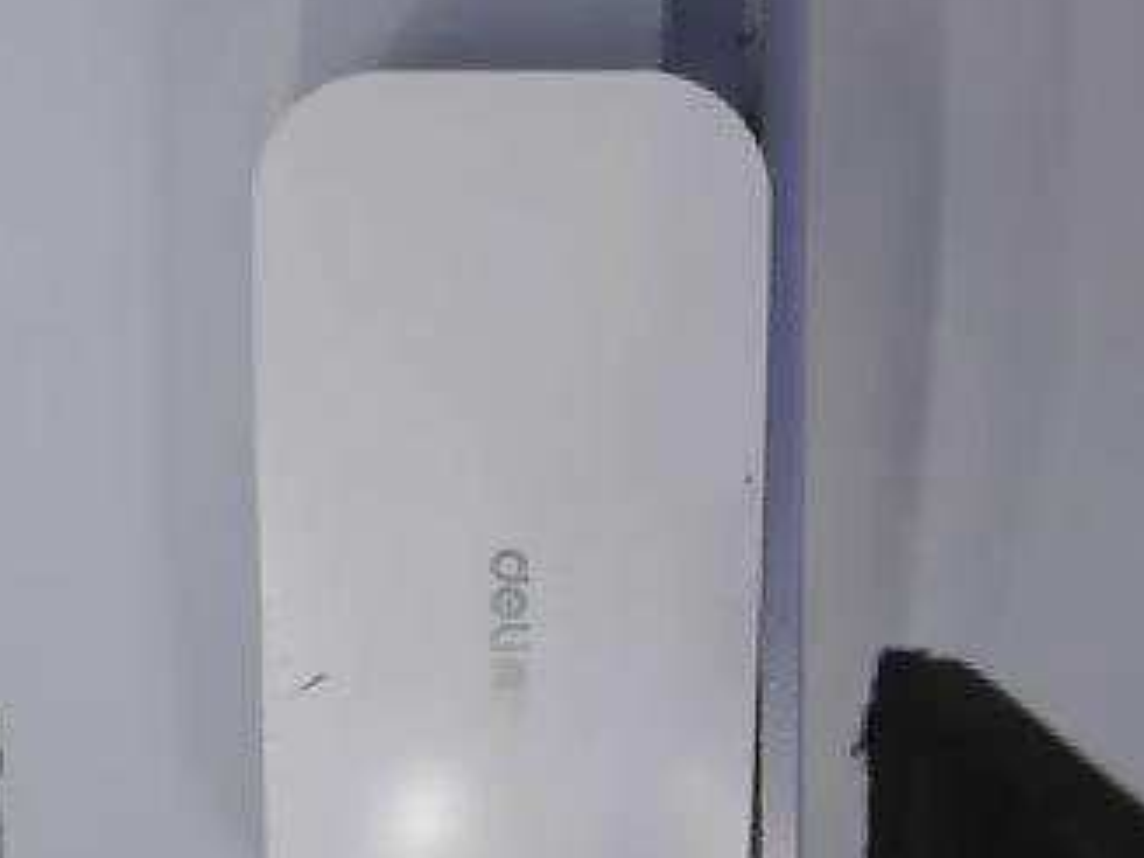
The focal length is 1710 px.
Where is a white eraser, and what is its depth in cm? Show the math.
Position in the image: (509, 264)
Endpoints: (264, 574), (757, 574)
Size in the image = 757 - 264 = 493 px
Physical size: about 6.1 cm
Distance = focal length * physical size / size in the image = 1710 * 6.1 / 493 = 21.2 cm
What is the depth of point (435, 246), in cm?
20.5
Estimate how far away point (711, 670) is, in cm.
21.6
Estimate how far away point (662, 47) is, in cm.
22.4
